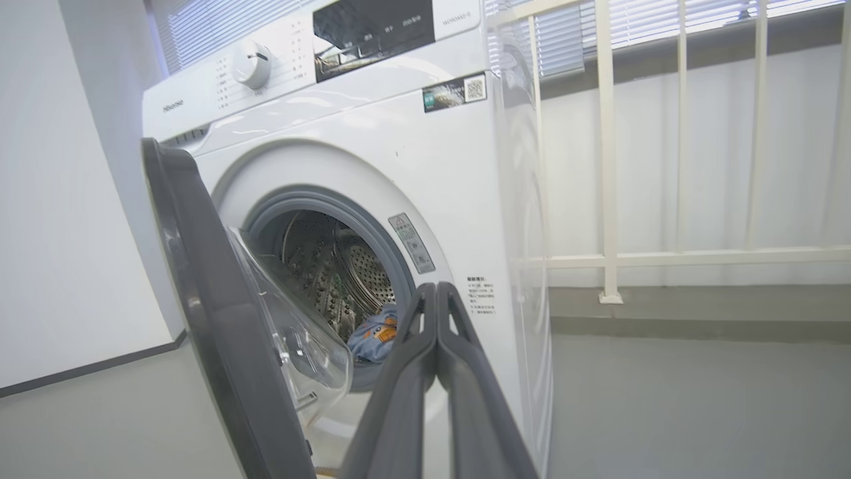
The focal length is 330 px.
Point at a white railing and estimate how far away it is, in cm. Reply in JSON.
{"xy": [613, 260], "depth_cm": 103.1}
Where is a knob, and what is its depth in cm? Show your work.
Location: (249, 57)
Edges: (241, 82), (259, 45)
Size in pixels = √((259 − 241)² + (82 − 45)²) = 41 px
Physical size ≈ 4.8 cm
Distance from the camera = focal length × physical size / size in pixels = 330 × 4.8 / 41 = 38.6 cm
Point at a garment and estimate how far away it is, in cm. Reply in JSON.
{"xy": [370, 340], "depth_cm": 54.5}
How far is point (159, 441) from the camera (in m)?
0.883
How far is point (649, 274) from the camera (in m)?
1.119
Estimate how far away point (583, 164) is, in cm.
104.6
